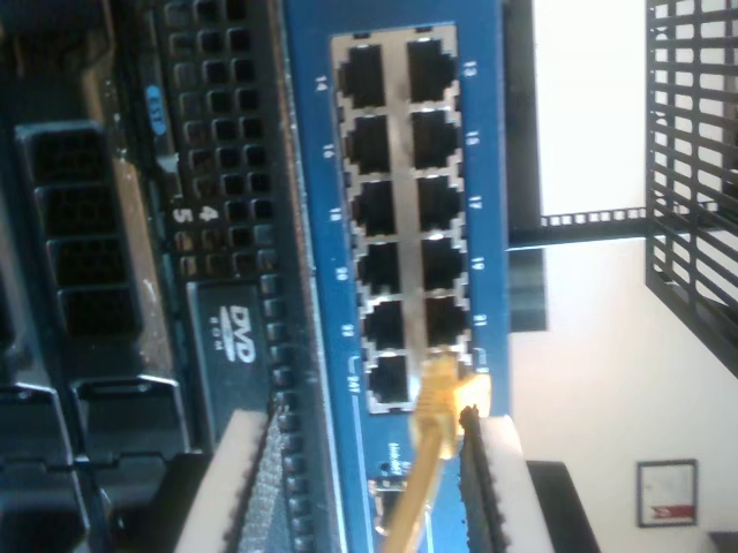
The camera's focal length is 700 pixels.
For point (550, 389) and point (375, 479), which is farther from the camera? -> Point (550, 389).
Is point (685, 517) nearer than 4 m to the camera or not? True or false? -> True.
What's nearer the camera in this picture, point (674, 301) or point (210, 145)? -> Point (210, 145).
